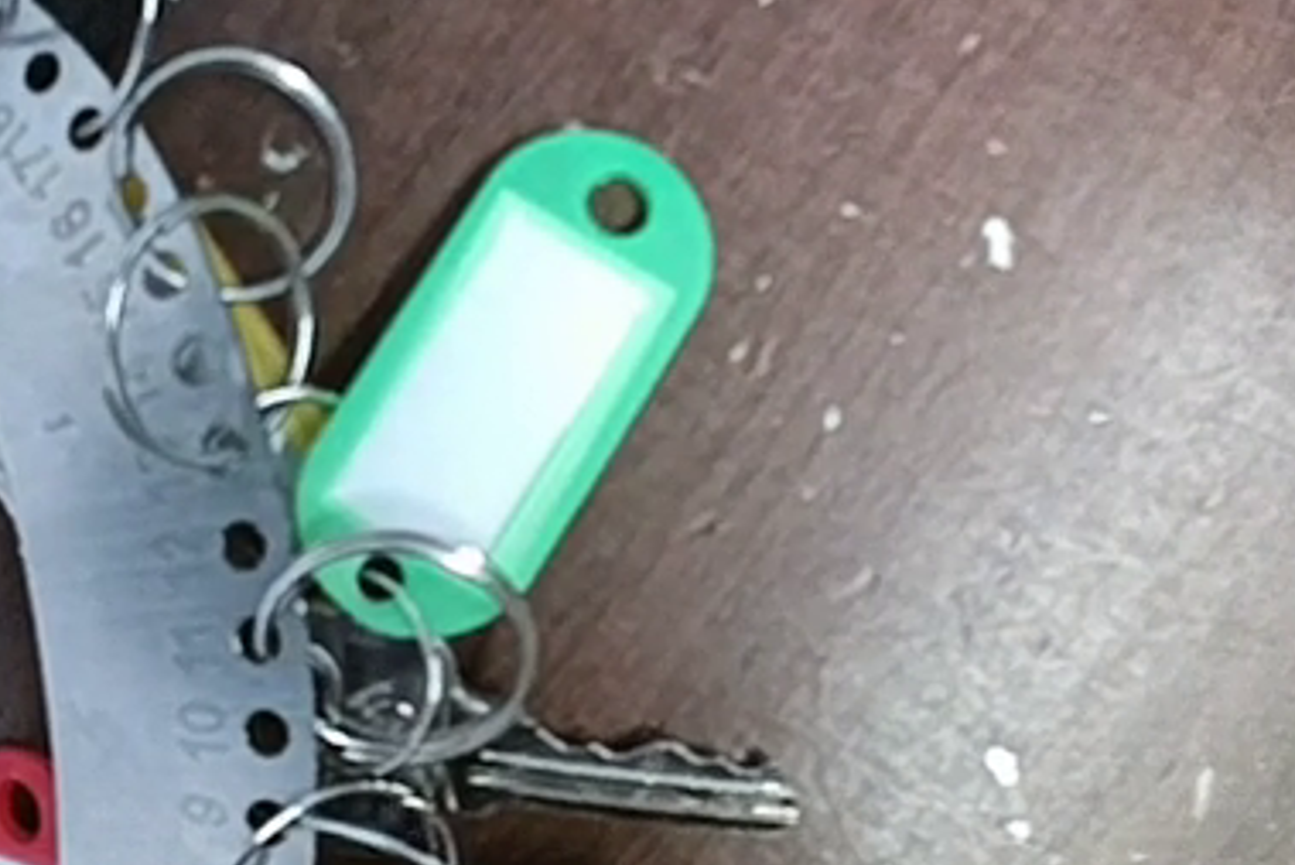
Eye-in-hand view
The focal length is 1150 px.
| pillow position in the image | not in this picture |
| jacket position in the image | not in this picture |
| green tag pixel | (510, 347) |
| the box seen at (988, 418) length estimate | can't see any box |
